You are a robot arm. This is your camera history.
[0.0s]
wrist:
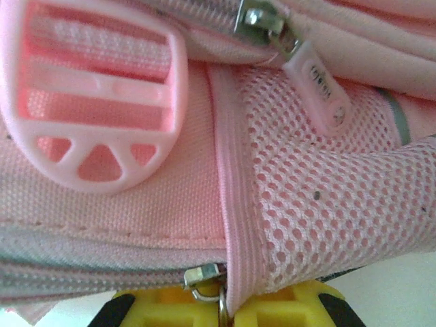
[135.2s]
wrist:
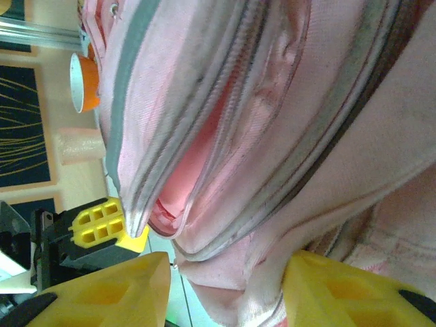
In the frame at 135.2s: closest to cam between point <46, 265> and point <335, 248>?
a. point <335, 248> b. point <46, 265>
a. point <335, 248>
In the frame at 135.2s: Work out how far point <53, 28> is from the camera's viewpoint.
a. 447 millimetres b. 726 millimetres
b. 726 millimetres
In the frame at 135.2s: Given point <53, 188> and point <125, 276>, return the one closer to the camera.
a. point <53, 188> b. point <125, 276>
b. point <125, 276>
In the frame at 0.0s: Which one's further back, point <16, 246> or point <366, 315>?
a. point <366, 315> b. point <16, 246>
a. point <366, 315>
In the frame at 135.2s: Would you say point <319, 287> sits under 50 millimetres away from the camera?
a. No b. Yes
a. No
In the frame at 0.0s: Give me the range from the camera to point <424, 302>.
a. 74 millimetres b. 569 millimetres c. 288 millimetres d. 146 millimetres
d. 146 millimetres
